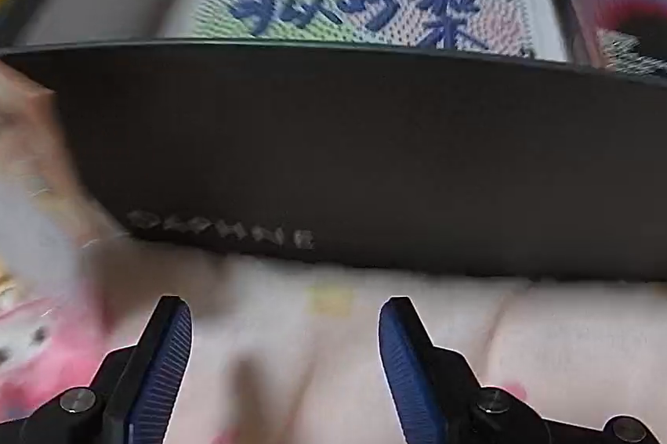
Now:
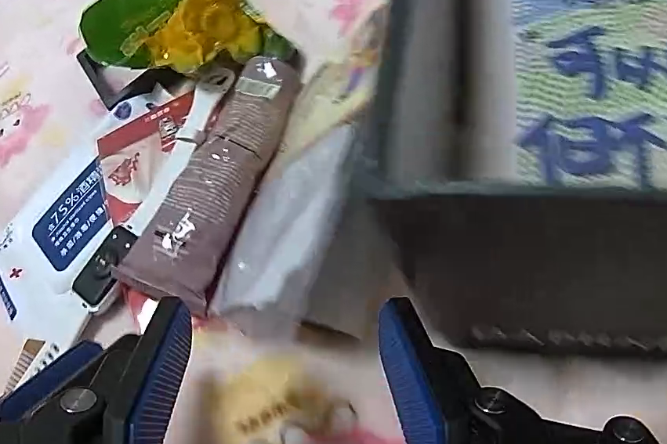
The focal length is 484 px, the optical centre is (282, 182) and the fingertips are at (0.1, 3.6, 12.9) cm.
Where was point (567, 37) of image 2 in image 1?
out of view
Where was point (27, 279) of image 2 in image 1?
out of view
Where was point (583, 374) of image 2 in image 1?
[235, 272]
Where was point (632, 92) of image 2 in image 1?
[291, 30]
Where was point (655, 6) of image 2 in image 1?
out of view
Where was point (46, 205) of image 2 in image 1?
out of view
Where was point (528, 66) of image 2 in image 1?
[208, 12]
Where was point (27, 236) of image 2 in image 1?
out of view
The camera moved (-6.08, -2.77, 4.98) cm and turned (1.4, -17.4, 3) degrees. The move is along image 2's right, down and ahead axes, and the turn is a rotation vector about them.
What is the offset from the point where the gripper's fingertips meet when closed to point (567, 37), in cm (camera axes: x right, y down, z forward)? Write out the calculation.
In image 1: out of view, so can't triangulate
Depth by eye ≈ 15.0 cm
Right of the camera ≈ 10.4 cm
Down from the camera ≈ -5.3 cm
From the fingertips = (right, down, depth) − fingertips = (10.4, -5.3, 15.0) − (0.1, 3.6, 12.9) = (10.3, -8.9, 2.1) cm
Would the fingertips close on that exact spot? no
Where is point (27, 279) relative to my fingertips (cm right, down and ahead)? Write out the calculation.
In image 1: out of view, so can't triangulate
Depth by eye ≈ 23.4 cm
Right of the camera ≈ -13.9 cm
Down from the camera ≈ 5.3 cm
From the fingertips = (right, down, depth) − fingertips = (-13.9, 5.3, 23.4) − (0.1, 3.6, 12.9) = (-14.0, 1.7, 10.5) cm
Would the fingertips close on that exact spot? no
